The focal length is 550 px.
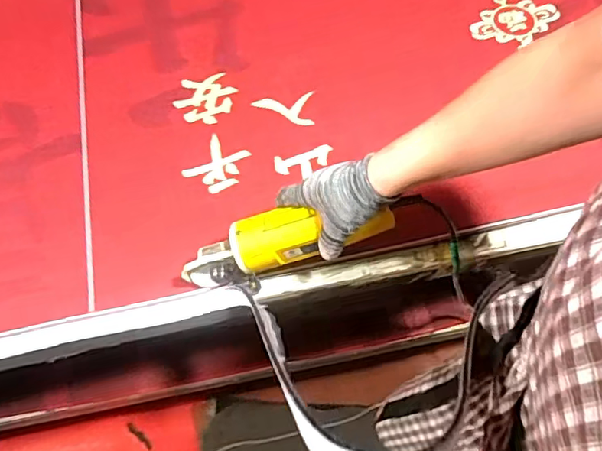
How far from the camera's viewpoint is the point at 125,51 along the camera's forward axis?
82.8cm

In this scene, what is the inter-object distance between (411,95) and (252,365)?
0.540 m

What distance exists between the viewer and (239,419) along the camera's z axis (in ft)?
3.947

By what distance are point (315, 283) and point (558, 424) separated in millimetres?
439

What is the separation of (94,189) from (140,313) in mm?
180

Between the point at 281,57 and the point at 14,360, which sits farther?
the point at 281,57

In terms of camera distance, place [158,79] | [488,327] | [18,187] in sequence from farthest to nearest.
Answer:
[158,79], [18,187], [488,327]

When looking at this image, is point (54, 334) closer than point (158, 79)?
Yes

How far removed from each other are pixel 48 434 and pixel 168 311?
78.5 centimetres

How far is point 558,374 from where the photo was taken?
0.752ft

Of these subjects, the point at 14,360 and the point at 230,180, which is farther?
the point at 230,180

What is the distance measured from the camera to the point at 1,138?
0.755 metres

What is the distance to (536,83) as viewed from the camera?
0.390 metres

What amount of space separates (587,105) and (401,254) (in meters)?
0.321

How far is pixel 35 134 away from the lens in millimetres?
758

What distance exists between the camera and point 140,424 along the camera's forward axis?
1201 millimetres

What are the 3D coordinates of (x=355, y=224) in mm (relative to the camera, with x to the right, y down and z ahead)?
(52, -1, 525)

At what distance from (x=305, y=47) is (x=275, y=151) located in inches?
7.69

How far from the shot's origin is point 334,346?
1004 mm

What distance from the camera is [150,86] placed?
79.3 cm

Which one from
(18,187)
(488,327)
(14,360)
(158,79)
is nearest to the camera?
(488,327)

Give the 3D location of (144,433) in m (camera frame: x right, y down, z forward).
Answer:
(-0.341, 0.452, 1.193)

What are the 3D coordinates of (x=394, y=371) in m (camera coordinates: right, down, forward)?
(0.207, 0.325, 1.216)
